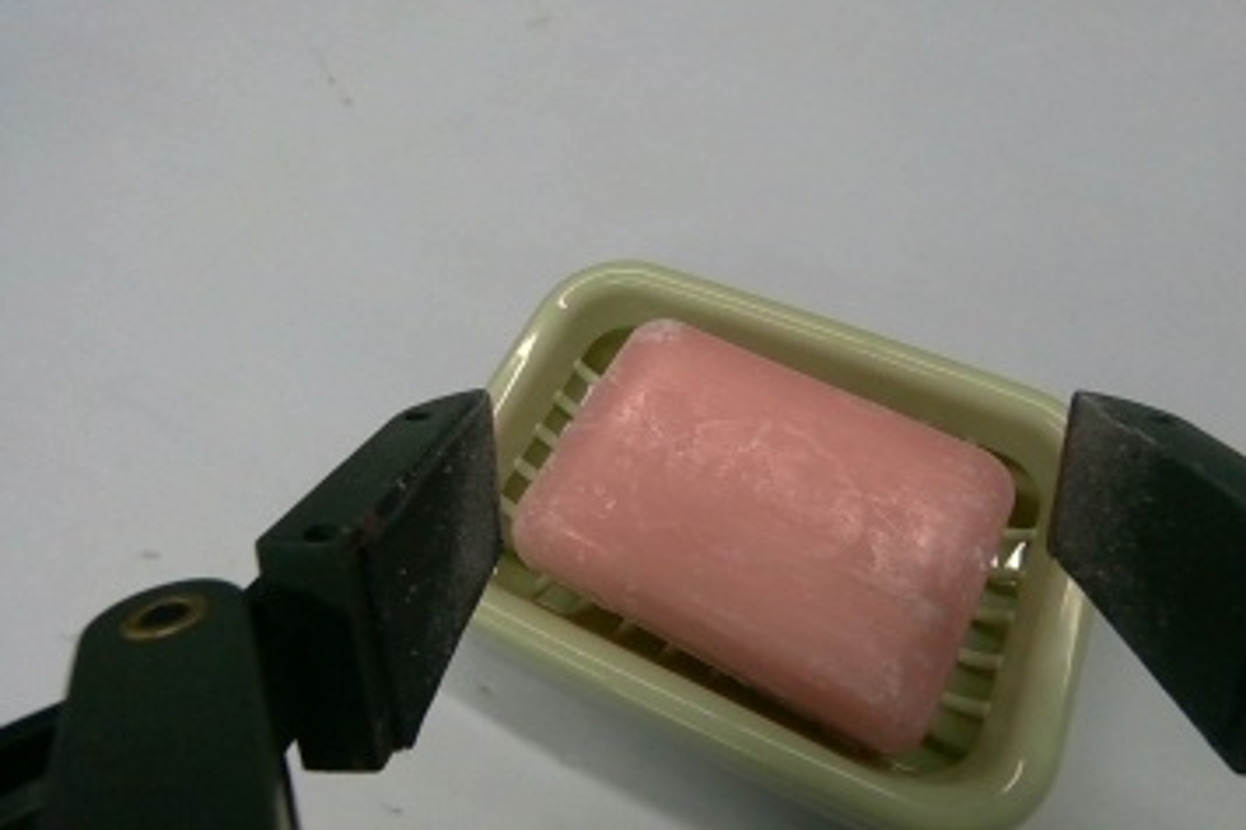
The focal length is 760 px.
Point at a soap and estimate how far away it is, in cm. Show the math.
Location: (754, 509)
Opposite edges: (571, 422), (969, 621)
Size in the image = √((969 - 571)² + (621 - 422)²) = 445 px
Actual size ≈ 7.6 cm
Depth = focal length × actual size / size in the image = 760 × 7.6 / 445 = 13.0 cm
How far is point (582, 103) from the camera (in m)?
0.244
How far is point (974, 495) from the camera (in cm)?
12.9
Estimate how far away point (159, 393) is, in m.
0.200
